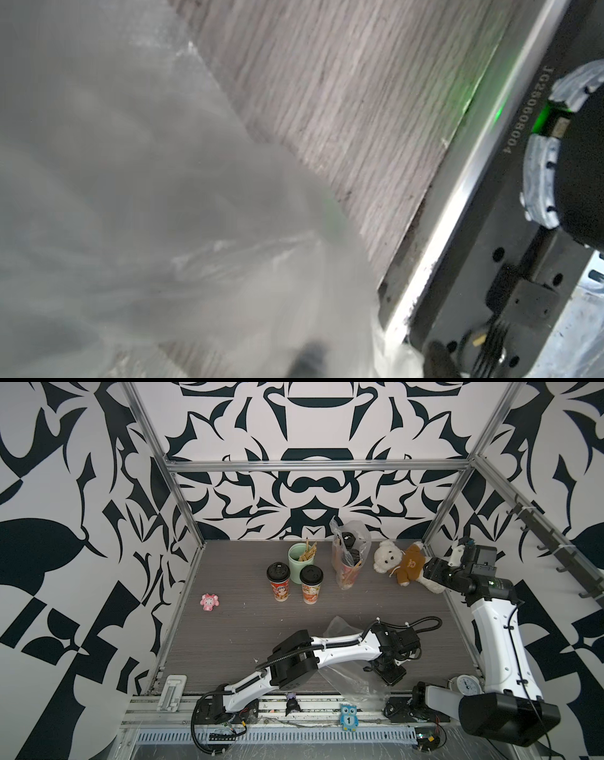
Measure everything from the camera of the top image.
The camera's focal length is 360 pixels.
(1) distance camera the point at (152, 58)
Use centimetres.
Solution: Approximately 9.3 centimetres.
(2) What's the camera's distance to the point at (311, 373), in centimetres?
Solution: The depth is 8.5 centimetres.
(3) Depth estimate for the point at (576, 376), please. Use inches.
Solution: About 7.1 inches.
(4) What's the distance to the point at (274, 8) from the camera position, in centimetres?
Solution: Its depth is about 9.7 centimetres.
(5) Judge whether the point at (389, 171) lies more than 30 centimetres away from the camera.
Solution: No.
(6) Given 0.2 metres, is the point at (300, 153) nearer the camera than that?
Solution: Yes.
